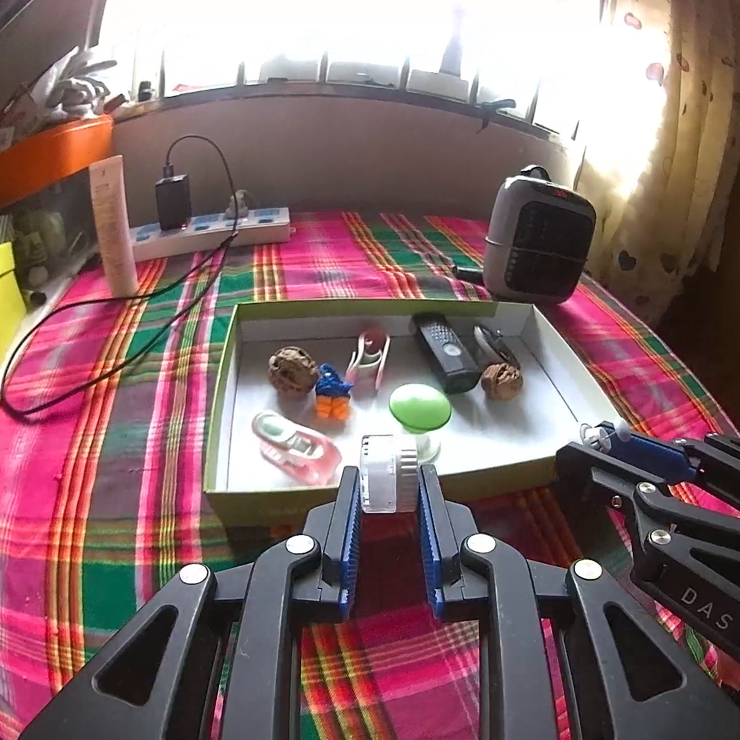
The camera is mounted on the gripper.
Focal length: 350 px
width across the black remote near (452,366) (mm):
28
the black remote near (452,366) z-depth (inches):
9
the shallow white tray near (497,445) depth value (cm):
21
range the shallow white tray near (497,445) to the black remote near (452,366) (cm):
6
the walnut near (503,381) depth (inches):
9
